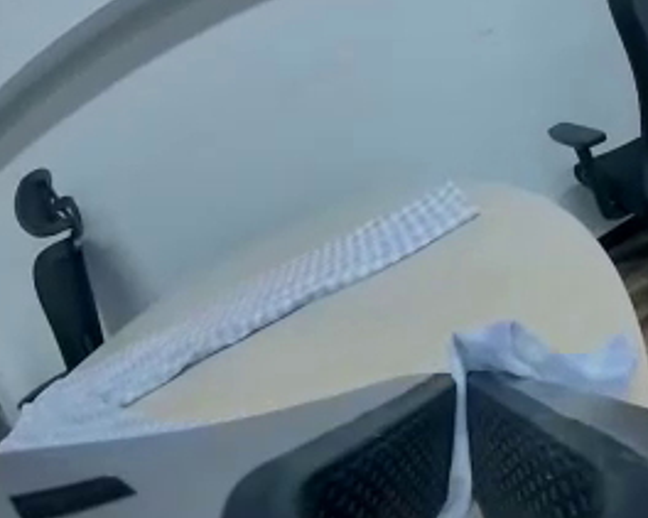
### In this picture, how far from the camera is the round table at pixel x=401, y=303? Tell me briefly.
Along the camera's viewing axis, the round table at pixel x=401, y=303 is 360 mm out.

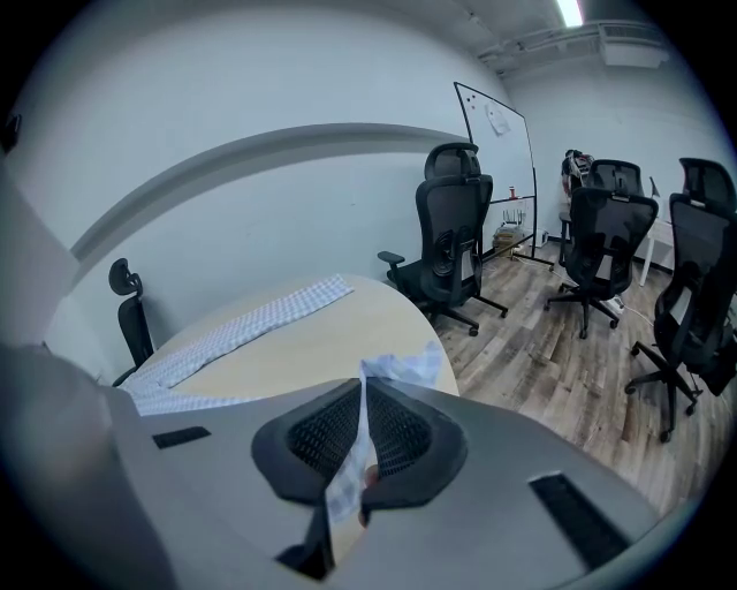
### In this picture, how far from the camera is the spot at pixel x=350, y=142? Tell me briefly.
Along the camera's viewing axis, the spot at pixel x=350, y=142 is 977 mm out.

